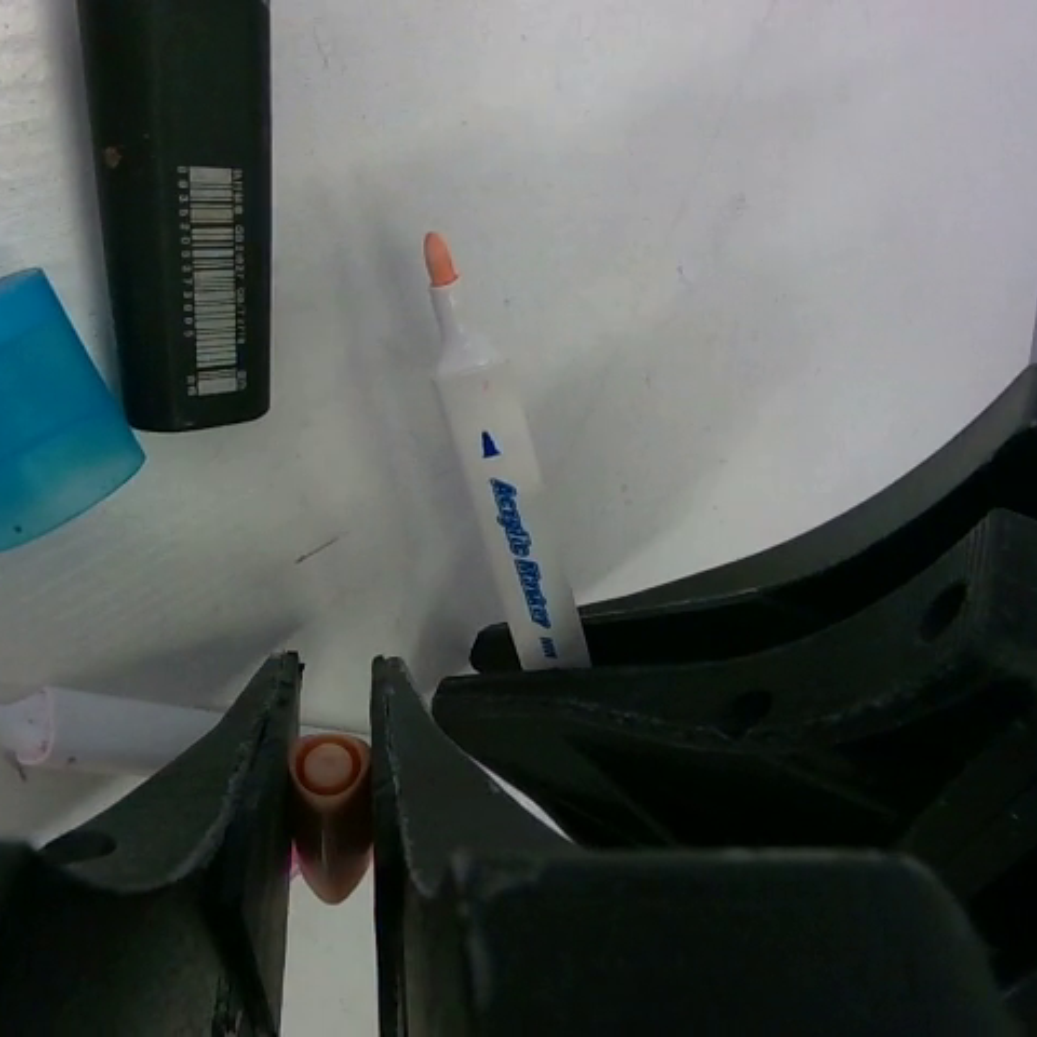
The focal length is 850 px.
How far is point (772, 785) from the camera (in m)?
0.117
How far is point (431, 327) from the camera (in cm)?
16.6
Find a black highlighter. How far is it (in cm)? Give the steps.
Pixel: (178, 87)
Endpoints: (100, 216), (271, 214)
Apparent size = √((271 - 100)² + (216 - 214)²) = 171 px
Real size ≈ 2.4 cm
Distance = focal length × real size / apparent size = 850 × 2.4 / 171 = 11.9 cm
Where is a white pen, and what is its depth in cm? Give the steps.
Pixel: (480, 398)
Endpoints: (462, 463), (532, 443)
Apparent size = √((532 - 462)² + (463 - 443)²) = 73 px
Real size ≈ 1.2 cm
Distance = focal length × real size / apparent size = 850 × 1.2 / 73 = 14.0 cm
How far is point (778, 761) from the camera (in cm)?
11.3
